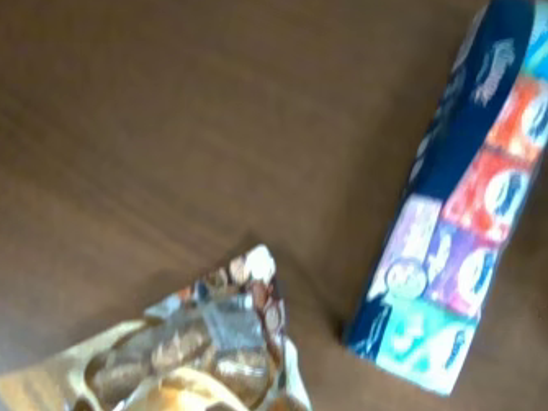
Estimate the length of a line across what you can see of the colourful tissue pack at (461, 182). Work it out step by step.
Physical size ≈ 7.4 cm
Edges: (414, 163), (521, 208)
Apparent size = √((521 − 414)² + (208 − 163)²) = 116 px
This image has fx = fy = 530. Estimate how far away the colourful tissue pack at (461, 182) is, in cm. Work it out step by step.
Distance from the camera = focal length × physical size / apparent size = 530 × 7.4 / 116 = 33.8 cm
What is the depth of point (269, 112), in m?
0.411
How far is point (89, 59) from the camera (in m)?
0.419
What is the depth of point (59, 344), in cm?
40.8
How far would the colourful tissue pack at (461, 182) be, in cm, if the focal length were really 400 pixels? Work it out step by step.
Distance from the camera = focal length × physical size / apparent size = 400 × 7.4 / 116 = 25.5 cm
